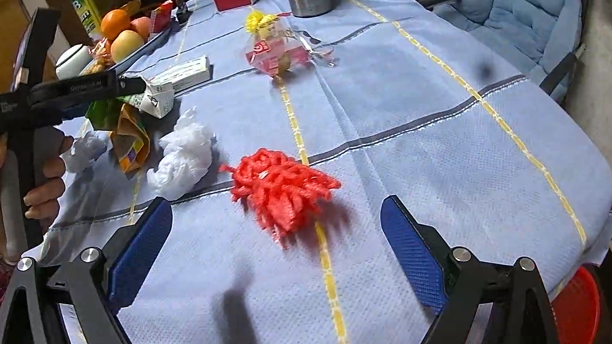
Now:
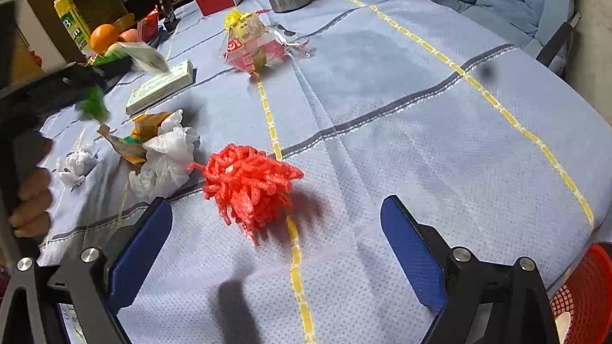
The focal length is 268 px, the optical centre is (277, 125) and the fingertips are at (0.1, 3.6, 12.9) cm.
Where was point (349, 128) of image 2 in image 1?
[374, 141]
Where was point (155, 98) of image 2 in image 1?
[170, 91]
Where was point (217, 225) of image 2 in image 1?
[243, 227]
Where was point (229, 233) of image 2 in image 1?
[256, 236]
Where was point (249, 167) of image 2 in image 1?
[290, 174]
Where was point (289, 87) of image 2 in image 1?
[313, 94]
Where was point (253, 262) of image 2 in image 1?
[281, 265]
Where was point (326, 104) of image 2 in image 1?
[351, 115]
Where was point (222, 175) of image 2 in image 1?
[256, 179]
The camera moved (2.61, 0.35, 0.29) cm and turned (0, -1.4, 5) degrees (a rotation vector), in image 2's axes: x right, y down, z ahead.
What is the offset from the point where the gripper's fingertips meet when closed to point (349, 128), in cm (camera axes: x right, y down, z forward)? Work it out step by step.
Same point in image 1: (374, 141)
Lens distortion: too large to triangulate
Estimated depth ≈ 18.1 cm
Right of the camera = (x - centre x) * depth / focal length = (349 - 277) * 18.1 / 268 = 4.9 cm
Down from the camera = (y - centre y) * depth / focal length = (128 - 125) * 18.1 / 268 = 0.2 cm
From the fingertips = (right, down, depth) - fingertips = (4.9, 0.2, 18.1) - (0.1, 3.6, 12.9) = (4.8, -3.4, 5.2) cm
Between the fingers? no
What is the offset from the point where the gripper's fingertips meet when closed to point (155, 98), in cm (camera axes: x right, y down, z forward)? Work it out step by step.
Same point in image 1: (170, 91)
Lens distortion: too large to triangulate
Estimated depth ≈ 33.0 cm
Right of the camera ≈ -16.4 cm
Down from the camera ≈ -3.6 cm
From the fingertips = (right, down, depth) - fingertips = (-16.4, -3.6, 33.0) - (0.1, 3.6, 12.9) = (-16.5, -7.2, 20.1) cm
Between the fingers? no
